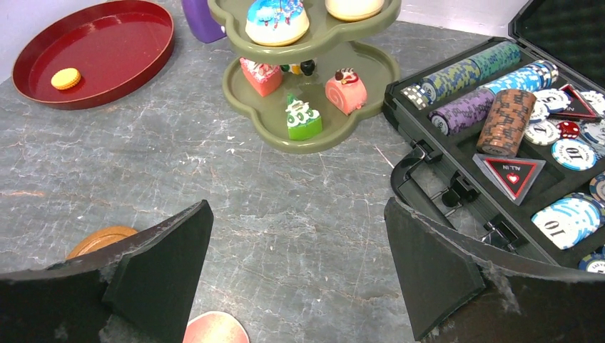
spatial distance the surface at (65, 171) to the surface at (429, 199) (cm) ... 51
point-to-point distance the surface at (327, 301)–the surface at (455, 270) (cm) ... 27
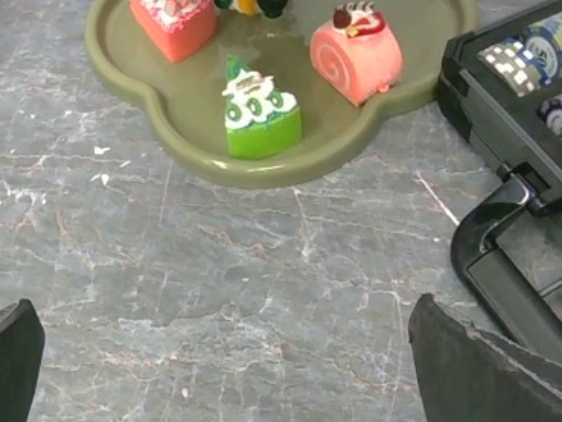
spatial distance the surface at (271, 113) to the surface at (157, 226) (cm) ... 10
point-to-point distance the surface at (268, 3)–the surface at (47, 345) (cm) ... 27
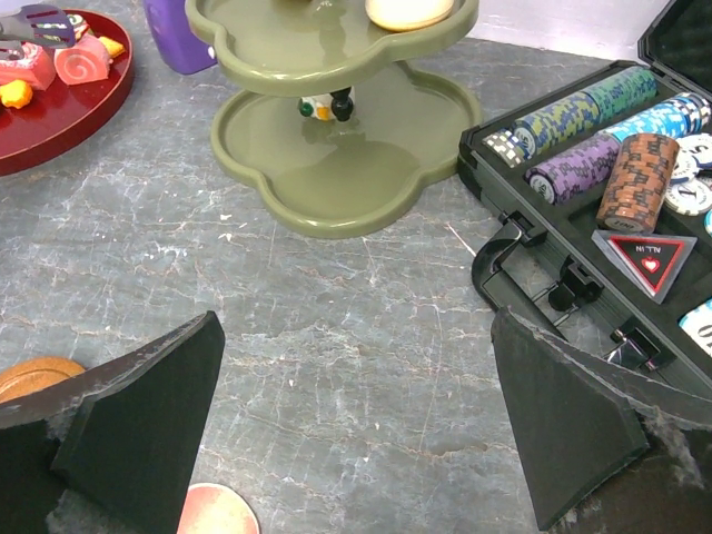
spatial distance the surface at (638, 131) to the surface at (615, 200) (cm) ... 8
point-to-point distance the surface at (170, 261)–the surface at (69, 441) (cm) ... 39
